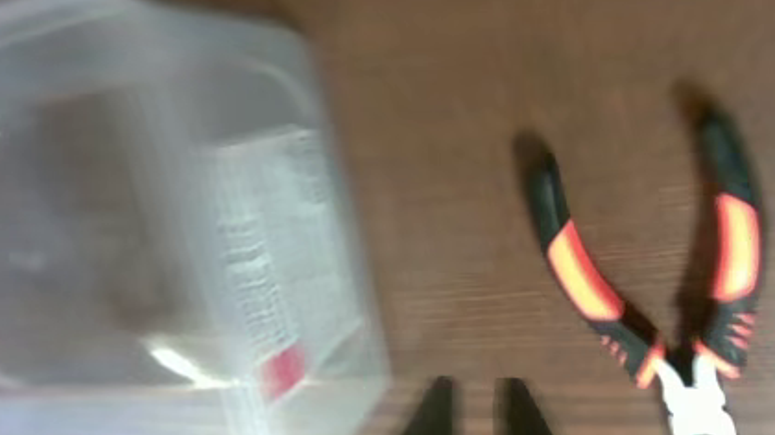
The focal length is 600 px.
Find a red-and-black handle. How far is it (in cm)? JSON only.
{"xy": [626, 330], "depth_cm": 21.5}
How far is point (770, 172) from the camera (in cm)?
20.4
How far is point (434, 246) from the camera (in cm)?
24.9
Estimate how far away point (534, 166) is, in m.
0.228
